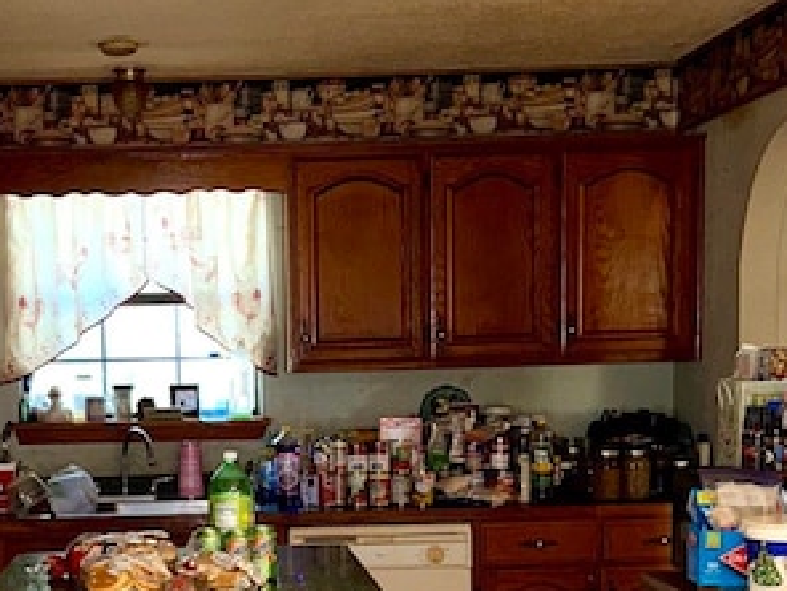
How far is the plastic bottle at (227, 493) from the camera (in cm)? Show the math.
Endpoints: (226, 450), (231, 534)
True size ≈ 19.4 cm
Size in the image = √((231 - 226)² + (534 - 450)²) = 84 px
Focal length ≈ 1480 px
Distance from the camera = focal length · true size / size in the image = 1480 · 19.4 / 84 = 341.8 cm
